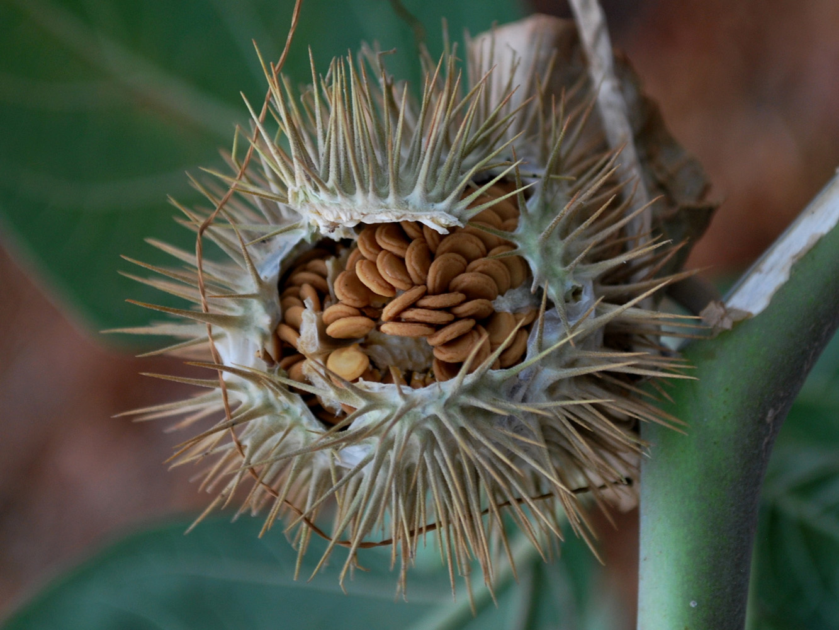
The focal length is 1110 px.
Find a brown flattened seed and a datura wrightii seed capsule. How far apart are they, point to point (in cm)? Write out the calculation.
Brown flattened seed: at (406, 329), depth ≈ 9.8 cm
Datura wrightii seed capsule: at (422, 307), depth ≈ 9.9 cm
Offset in the image plane ≈ 0.2 cm
Depth offset = 9.9 − 9.8 = 0.1 cm
Straight-line distance = √(offset in the image plane² + depth offset²) = √(0.2² + 0.1²) = 0.2 cm
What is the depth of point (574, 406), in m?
0.100
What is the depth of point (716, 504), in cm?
10.4
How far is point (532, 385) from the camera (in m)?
0.098
